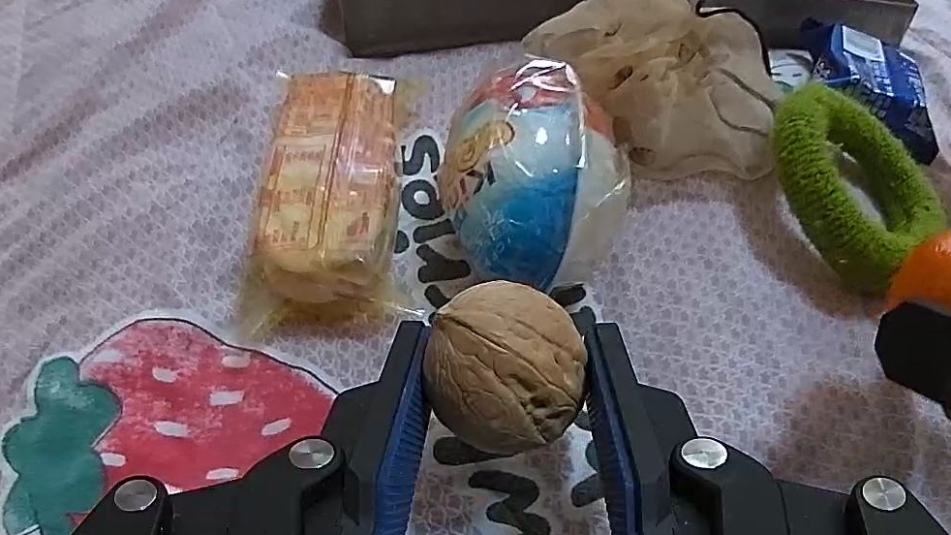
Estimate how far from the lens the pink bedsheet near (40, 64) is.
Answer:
Approximately 213 mm.
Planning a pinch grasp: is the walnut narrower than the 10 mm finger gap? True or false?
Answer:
False
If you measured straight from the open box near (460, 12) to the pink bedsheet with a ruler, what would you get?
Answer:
They're about 204 mm apart.
